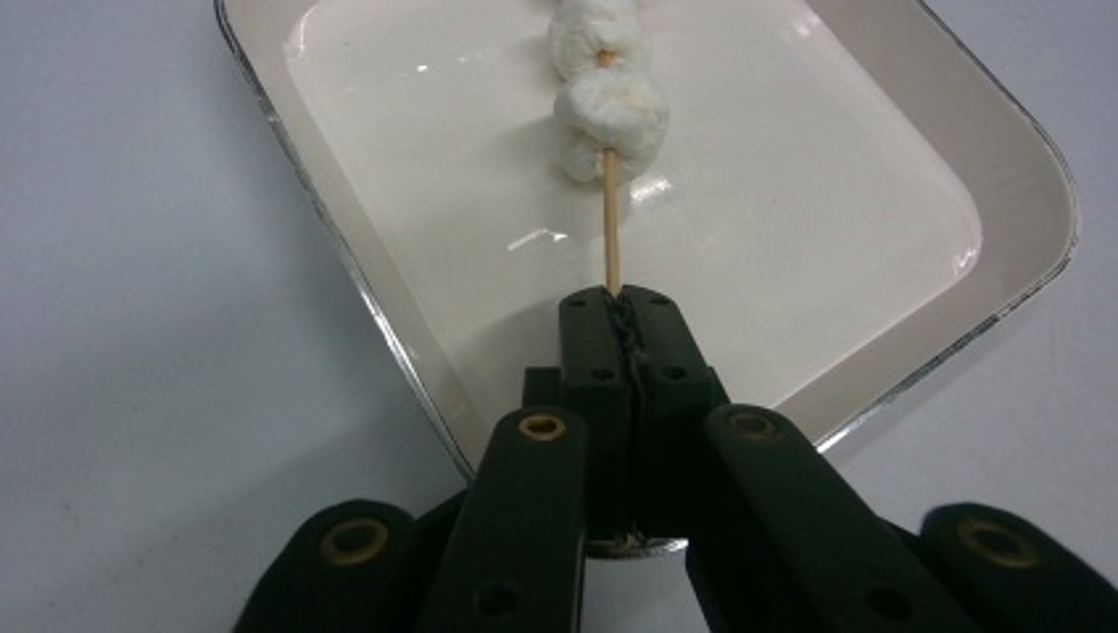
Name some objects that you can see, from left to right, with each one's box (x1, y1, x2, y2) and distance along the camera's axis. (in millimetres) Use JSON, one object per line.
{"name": "white tray", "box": [219, 0, 1076, 464], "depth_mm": 138}
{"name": "white marshmallow", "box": [554, 63, 670, 182], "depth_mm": 109}

